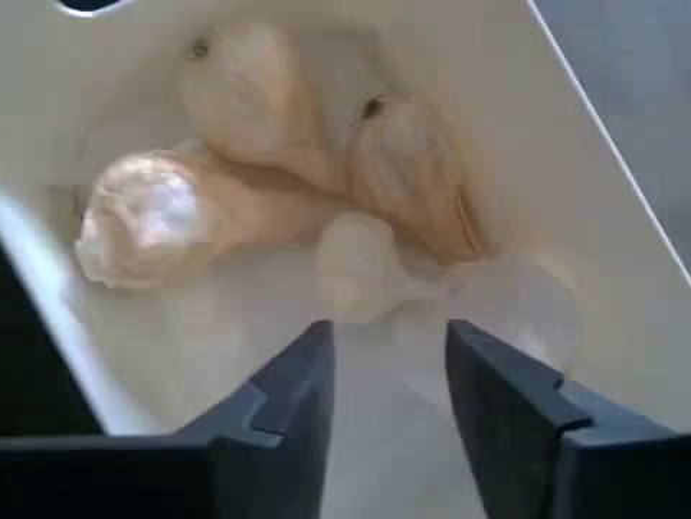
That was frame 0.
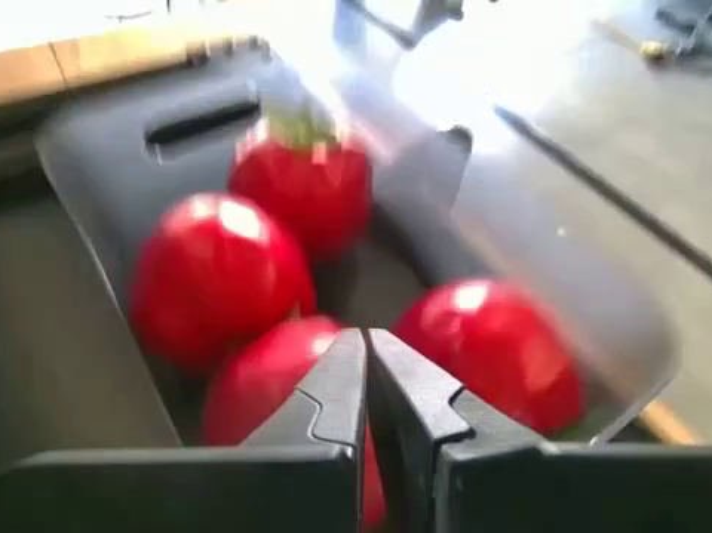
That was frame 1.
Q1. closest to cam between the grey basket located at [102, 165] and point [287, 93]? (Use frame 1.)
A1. The grey basket located at [102, 165].

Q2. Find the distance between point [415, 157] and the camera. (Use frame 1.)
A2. Roughly 0.222 metres.

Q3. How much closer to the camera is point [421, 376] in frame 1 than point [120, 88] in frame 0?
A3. 0.065 metres.

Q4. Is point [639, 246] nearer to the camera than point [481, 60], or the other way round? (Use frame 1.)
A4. Point [639, 246].

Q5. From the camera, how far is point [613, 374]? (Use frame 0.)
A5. Roughly 0.128 metres.

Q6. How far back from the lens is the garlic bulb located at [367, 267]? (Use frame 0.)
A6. Roughly 0.149 metres.

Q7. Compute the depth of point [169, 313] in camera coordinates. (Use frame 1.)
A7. Roughly 0.143 metres.

